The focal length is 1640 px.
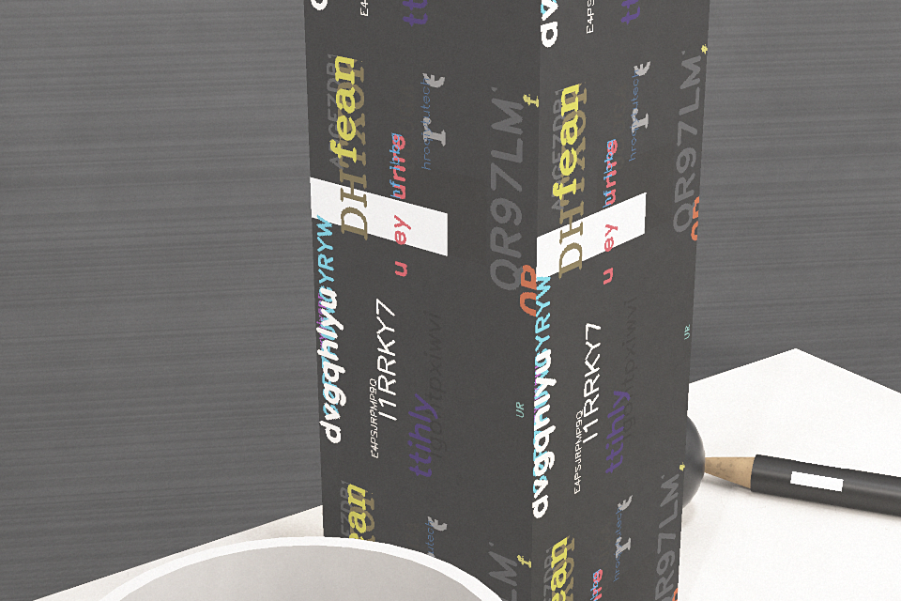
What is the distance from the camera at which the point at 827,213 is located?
0.805 metres

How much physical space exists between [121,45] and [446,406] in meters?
0.393

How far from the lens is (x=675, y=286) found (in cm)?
41.2

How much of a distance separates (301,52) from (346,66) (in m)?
0.367

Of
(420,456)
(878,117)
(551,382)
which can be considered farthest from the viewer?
(878,117)

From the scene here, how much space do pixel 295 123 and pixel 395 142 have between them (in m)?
0.382

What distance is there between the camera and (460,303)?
1.252 feet

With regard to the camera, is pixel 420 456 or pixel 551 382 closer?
pixel 551 382

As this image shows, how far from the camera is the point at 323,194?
1.317 ft

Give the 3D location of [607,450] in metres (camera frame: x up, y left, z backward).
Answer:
(-0.037, -0.039, -0.405)

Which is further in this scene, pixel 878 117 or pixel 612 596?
pixel 878 117

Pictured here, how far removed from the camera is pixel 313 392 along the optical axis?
80.5cm

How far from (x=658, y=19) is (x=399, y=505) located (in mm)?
137

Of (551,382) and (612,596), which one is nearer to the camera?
(551,382)

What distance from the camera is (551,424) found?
38.3cm

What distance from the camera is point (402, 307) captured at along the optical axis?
0.395 meters

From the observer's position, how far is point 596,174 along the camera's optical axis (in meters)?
0.372

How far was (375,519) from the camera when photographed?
423mm

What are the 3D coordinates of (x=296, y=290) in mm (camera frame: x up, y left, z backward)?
(5, 74, -785)

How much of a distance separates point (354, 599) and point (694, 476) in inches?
9.00

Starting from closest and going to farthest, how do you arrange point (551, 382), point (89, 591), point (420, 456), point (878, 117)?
point (551, 382), point (420, 456), point (89, 591), point (878, 117)

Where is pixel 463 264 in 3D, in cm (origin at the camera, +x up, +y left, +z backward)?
(0.8, -0.3, -37.7)

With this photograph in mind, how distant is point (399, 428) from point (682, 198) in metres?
0.090
